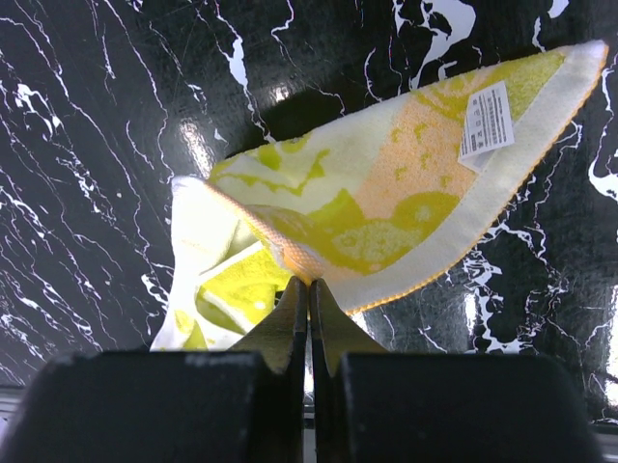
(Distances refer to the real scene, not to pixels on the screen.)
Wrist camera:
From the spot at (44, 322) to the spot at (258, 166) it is seventeen inches.
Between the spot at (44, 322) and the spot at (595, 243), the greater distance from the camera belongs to the spot at (44, 322).
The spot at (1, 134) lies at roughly thirteen inches from the camera.
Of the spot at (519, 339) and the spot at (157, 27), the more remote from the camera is the spot at (519, 339).
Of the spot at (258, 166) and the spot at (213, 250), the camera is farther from the spot at (213, 250).
